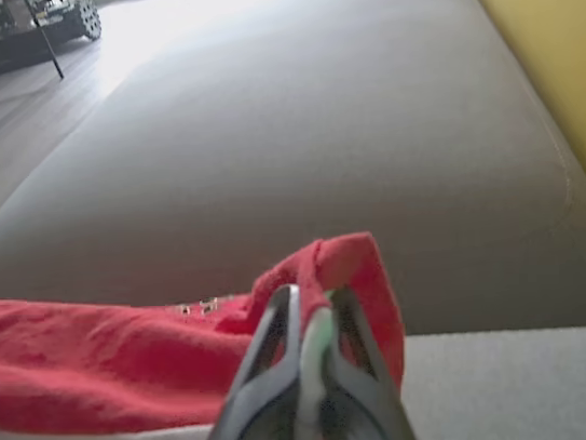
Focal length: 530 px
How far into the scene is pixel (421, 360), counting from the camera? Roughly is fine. 25 cm
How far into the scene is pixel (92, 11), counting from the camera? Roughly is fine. 246 cm
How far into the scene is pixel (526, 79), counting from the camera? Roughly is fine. 54 cm
